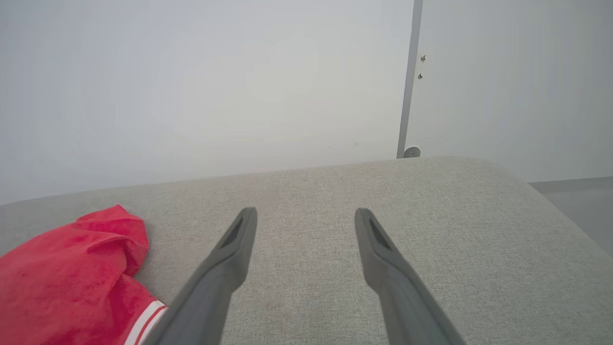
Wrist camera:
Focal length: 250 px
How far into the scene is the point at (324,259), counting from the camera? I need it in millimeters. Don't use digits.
Two hundred seventy-five millimetres
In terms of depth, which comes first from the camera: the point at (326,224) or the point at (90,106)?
The point at (326,224)
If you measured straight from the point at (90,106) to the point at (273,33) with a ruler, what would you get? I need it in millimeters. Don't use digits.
Four hundred twenty-four millimetres
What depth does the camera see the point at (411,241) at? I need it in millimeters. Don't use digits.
Two hundred eighty-six millimetres
